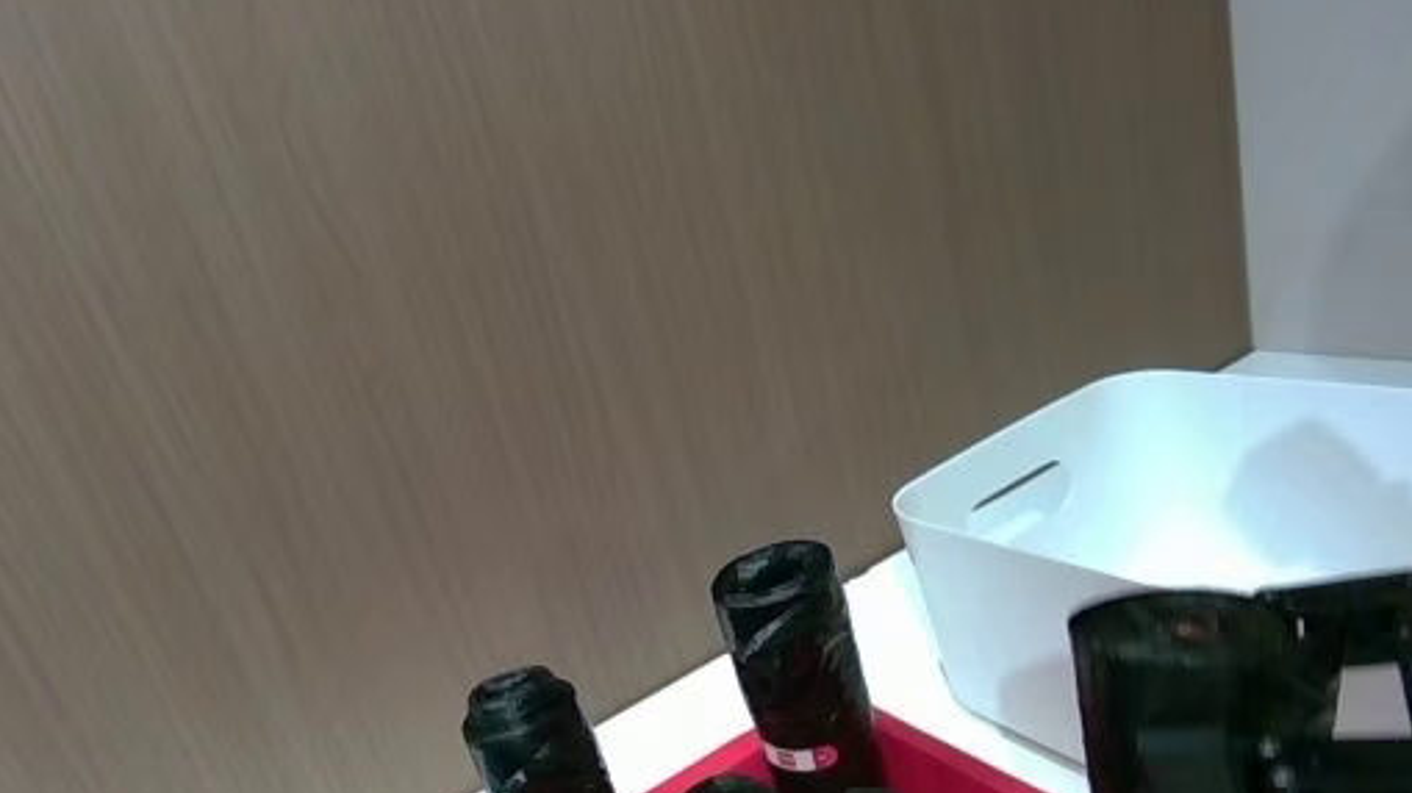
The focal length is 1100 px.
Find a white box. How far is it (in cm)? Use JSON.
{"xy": [1160, 478], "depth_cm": 60.8}
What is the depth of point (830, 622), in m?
0.396
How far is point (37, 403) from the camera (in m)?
0.488
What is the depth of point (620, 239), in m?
0.605
